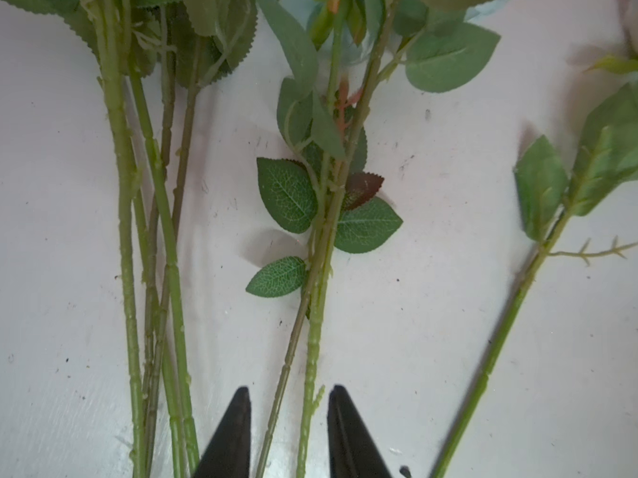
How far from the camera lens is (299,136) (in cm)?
15.8

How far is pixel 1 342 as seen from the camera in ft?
0.486

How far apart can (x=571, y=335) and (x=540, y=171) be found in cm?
9.4

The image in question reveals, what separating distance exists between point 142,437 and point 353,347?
114mm

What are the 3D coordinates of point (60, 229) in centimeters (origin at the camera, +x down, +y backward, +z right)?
(-0.5, -15.3, -13.6)

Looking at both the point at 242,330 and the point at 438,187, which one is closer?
the point at 242,330

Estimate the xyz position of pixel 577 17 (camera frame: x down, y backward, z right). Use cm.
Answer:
(-12.6, -20.6, 15.5)

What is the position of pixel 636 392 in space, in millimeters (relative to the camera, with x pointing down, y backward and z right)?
(86, -216, 189)

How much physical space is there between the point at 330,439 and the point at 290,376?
3.52 inches

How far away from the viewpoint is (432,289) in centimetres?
19.1

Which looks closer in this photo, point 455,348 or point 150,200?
point 150,200

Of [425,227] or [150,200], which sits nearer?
[150,200]

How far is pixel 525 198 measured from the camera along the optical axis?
19.8cm

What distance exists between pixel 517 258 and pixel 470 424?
9.3 centimetres

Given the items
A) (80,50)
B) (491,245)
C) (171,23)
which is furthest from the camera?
(491,245)

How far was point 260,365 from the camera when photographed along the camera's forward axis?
0.568 ft

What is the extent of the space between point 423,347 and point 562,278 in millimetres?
93

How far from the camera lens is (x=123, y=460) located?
0.160 metres

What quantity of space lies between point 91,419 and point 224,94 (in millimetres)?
176

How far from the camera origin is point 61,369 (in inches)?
6.06

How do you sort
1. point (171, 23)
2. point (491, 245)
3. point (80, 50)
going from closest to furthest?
point (171, 23)
point (80, 50)
point (491, 245)

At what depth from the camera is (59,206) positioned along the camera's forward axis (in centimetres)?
15.3

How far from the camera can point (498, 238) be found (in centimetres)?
19.9
